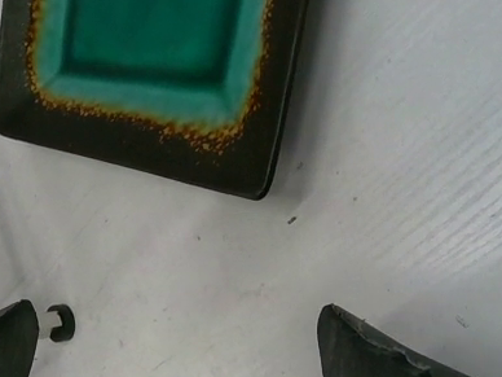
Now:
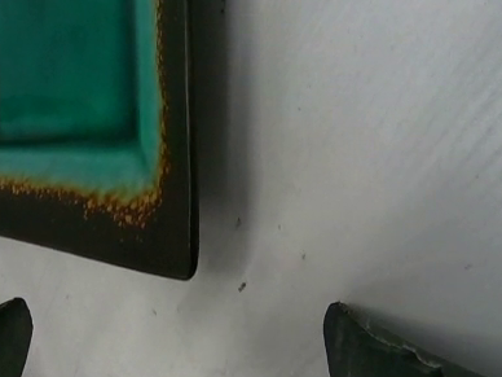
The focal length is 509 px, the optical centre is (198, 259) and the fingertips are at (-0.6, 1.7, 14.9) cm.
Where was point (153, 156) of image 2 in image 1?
[239, 97]
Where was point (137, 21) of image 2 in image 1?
out of view
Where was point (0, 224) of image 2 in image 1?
[63, 140]
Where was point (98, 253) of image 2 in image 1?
[171, 172]
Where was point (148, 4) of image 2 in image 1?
out of view
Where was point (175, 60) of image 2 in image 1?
[286, 17]
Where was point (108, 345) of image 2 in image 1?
[141, 266]
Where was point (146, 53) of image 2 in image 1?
[252, 10]
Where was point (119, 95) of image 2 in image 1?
[212, 42]
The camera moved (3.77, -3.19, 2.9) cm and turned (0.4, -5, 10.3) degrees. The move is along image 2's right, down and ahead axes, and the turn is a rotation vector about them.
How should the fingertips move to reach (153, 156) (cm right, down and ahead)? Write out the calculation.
Match in image 1: (239, 97)
Lens distortion: small
Without the rotation = (239, 97) rotated by (-0.4, 5, -10.3) degrees = (254, 91)
Disparity in x = 254 - 153 = 101 px
Pixels from centre = 254 - 198 = 56 px
Depth = (focal length * move right - pixels from centre * move ahead) / disparity = (509 * 3.77 - 56 * 2.9) / 101 = (1918.93 - 162.4) / 101 = 1756.53 / 101 = 17.4 cm
Right of the camera = (x - centre x) * depth / focal length = (153 - 198) * 17.4 / 509 = -1.5 cm
Down from the camera = (y - centre y) * depth / focal length = (156 - 259) * 17.4 / 509 = -3.5 cm
Offset = (right, down, depth) - fingertips = (-1.5, -3.5, 17.4) - (-0.6, 1.7, 14.9) = (-0.9, -5.2, 2.5) cm
Would closing now pinch that exact spot? no
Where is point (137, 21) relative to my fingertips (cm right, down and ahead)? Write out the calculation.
Match in image 1: out of view, so can't triangulate
Estimated depth ~ 17.0 cm
Right of the camera = (x - centre x) * depth / focal length = (137 - 198) * 17.0 / 509 = -2.0 cm
Down from the camera = (y - centre y) * depth / focal length = (21 - 259) * 17.0 / 509 = -7.9 cm
Offset = (right, down, depth) - fingertips = (-2.0, -7.9, 17.0) - (-0.6, 1.7, 14.9) = (-1.4, -9.6, 2.1) cm
Would closing now pinch that exact spot? no
